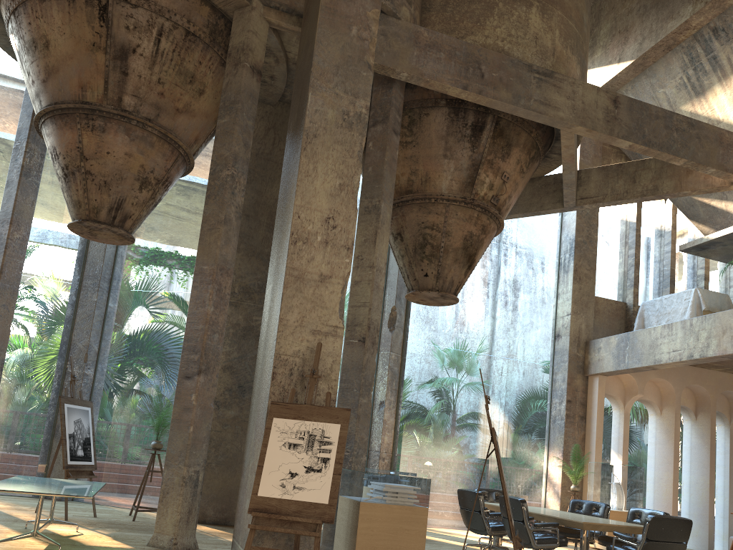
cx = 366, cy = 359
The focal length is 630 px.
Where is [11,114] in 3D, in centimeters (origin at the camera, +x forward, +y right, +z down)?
(4181, -2357, -1629)

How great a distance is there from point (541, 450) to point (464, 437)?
8712 mm

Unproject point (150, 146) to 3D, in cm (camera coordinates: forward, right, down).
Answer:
(782, -268, -266)

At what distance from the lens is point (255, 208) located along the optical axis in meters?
9.40

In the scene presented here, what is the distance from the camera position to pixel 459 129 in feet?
28.3

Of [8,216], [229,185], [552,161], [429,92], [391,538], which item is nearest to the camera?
[391,538]

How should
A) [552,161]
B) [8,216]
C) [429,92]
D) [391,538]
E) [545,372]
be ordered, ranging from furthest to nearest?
1. [545,372]
2. [552,161]
3. [8,216]
4. [429,92]
5. [391,538]

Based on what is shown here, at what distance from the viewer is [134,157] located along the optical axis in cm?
776

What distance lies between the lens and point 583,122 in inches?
324

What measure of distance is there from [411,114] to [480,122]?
962 millimetres

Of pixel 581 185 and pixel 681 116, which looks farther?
pixel 581 185

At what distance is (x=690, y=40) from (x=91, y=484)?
12402 mm

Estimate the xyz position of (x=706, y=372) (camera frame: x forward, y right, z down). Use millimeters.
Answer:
(13582, 7334, 273)

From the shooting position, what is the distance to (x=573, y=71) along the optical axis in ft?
28.6

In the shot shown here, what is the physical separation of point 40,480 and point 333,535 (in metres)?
3.22

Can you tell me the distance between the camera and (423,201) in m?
8.96

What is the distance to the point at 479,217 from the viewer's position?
910cm

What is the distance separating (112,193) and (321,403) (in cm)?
421

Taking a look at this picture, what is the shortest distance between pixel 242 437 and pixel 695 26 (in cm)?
1067

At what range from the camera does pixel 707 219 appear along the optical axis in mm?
12980

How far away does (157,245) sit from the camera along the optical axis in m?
54.8

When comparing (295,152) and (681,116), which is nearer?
(295,152)

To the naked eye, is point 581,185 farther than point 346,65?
Yes
